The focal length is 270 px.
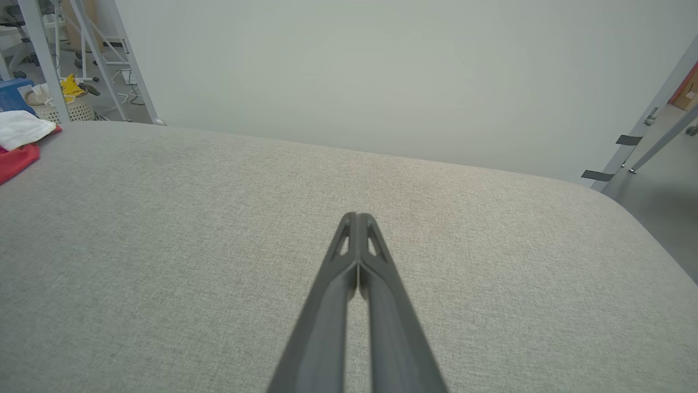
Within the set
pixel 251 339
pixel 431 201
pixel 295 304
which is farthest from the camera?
pixel 431 201

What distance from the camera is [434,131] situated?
61.4 cm

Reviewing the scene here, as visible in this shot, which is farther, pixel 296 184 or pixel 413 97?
pixel 413 97

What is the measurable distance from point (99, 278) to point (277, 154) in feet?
0.855

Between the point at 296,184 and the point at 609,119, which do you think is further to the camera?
the point at 609,119

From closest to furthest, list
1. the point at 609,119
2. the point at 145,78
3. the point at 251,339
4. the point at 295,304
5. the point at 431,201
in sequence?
the point at 251,339, the point at 295,304, the point at 431,201, the point at 609,119, the point at 145,78

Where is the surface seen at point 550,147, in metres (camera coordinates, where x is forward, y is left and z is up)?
(0.578, -0.447, 0.107)

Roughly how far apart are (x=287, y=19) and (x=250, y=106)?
23.2cm

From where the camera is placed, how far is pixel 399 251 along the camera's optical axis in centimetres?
27.5

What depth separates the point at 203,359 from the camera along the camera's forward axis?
19.1cm

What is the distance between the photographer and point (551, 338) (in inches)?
8.59

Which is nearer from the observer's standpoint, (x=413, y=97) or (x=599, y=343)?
(x=599, y=343)

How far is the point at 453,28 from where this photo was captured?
48.5 centimetres

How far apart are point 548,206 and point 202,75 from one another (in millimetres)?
779

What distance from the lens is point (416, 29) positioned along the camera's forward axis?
50.0 cm

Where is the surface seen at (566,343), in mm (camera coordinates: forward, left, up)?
(216, -183, -124)

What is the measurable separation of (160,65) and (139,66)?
0.237ft

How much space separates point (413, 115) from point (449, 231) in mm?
373

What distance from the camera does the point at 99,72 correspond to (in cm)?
188.0

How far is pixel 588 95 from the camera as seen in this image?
0.500 m

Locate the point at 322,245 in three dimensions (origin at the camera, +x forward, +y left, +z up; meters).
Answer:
(0.273, 0.026, -0.052)

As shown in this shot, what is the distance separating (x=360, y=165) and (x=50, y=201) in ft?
1.300

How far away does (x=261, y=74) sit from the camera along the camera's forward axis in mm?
625
